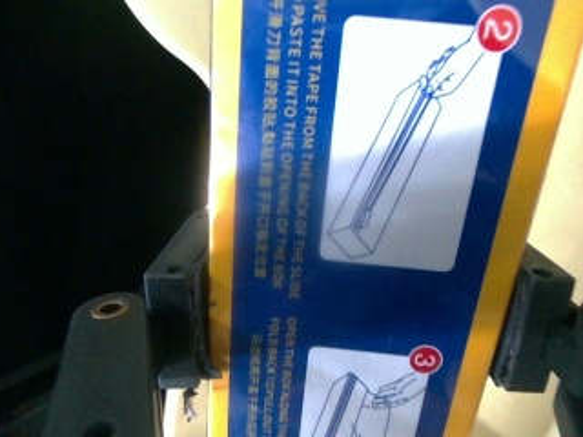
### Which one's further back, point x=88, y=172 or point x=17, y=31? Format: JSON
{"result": "point x=88, y=172"}

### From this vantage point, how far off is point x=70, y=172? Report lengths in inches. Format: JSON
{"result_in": 29.9}

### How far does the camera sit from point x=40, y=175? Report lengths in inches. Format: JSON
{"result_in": 28.7}

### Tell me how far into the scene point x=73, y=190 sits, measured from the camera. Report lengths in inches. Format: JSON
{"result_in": 30.3}

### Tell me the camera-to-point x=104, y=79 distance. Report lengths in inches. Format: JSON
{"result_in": 29.8}

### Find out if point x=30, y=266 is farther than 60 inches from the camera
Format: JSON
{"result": false}

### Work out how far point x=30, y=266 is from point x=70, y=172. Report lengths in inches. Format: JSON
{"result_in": 7.7}

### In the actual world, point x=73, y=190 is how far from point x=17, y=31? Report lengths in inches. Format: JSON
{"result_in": 11.0}

